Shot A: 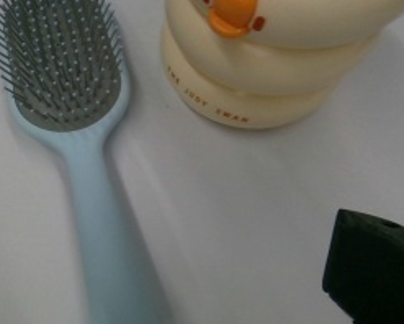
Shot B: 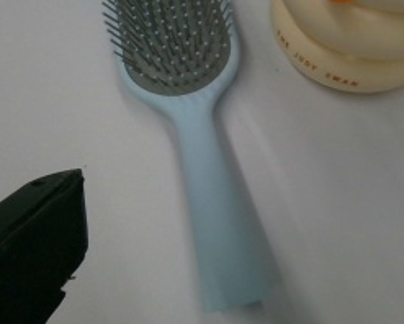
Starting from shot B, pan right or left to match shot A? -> Right
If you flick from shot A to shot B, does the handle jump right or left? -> Right
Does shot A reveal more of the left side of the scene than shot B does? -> No
